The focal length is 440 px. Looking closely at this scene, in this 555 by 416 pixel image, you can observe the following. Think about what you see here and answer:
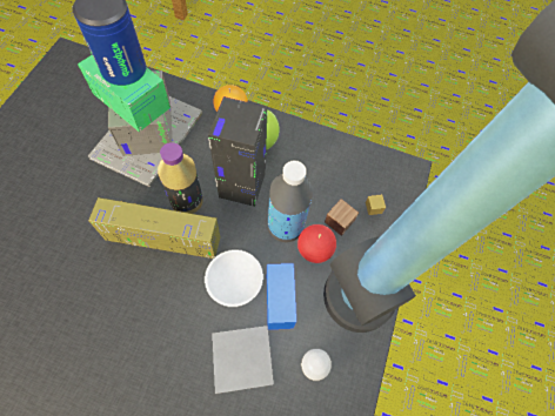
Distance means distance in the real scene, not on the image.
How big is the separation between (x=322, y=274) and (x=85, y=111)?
1.754ft

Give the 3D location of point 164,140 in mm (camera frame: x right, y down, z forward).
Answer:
(-194, -117, 771)

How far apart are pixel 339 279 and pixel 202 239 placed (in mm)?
208

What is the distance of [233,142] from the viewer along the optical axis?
60.5 centimetres

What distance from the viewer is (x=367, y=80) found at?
6.326ft

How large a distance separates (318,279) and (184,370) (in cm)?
24.4

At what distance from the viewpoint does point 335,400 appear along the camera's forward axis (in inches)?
25.87

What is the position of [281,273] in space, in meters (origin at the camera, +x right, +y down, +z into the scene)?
(0.007, 0.098, 0.673)

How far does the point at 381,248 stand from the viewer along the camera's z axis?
20.98 inches

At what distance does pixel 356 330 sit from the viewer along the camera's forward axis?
0.68m

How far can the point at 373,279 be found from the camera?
22.30 inches

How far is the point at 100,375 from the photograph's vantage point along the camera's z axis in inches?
26.05

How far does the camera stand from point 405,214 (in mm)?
488

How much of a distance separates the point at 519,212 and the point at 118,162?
5.006 ft

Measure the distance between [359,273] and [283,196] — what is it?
0.15m

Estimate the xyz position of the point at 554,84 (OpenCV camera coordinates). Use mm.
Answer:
(182, -81, 276)

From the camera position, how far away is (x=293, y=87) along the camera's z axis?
74.48 inches
